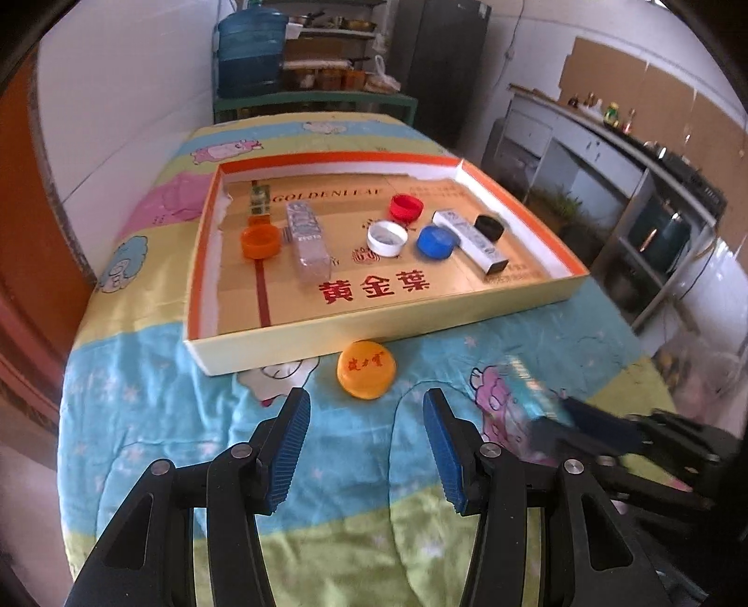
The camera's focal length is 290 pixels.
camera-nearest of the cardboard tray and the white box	the cardboard tray
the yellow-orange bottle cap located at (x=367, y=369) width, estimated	3.0cm
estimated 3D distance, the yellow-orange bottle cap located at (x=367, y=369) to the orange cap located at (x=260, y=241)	12.5cm
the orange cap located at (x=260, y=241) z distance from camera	19.5cm
